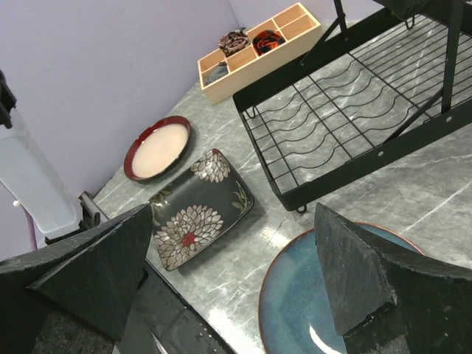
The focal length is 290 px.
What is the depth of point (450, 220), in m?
0.357
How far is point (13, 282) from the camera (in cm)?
6.1
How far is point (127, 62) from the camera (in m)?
0.755
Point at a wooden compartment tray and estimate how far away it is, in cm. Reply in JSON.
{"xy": [254, 67], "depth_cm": 67.9}
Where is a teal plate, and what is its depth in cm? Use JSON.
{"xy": [310, 302], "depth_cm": 36.6}
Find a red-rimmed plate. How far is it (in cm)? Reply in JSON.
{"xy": [156, 149], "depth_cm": 73.2}
